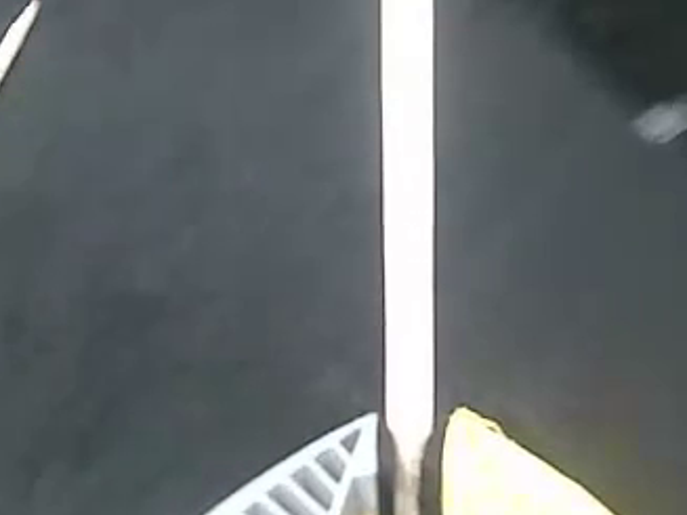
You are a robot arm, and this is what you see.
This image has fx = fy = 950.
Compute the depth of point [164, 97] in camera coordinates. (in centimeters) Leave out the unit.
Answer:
43.8
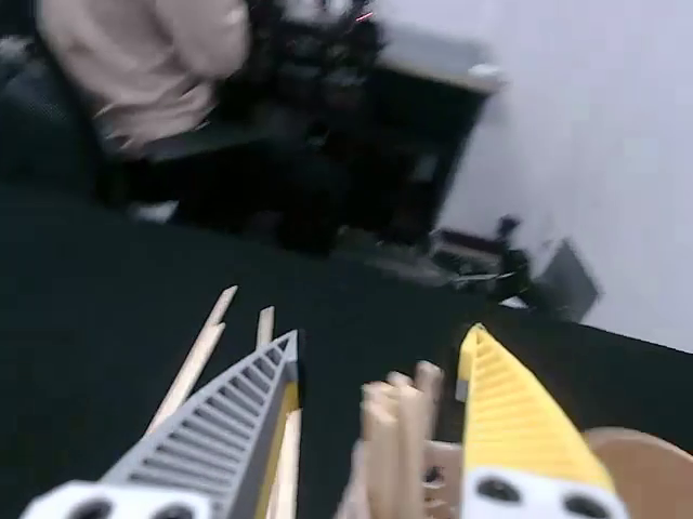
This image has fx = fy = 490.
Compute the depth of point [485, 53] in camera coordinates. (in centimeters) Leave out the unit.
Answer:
169.4
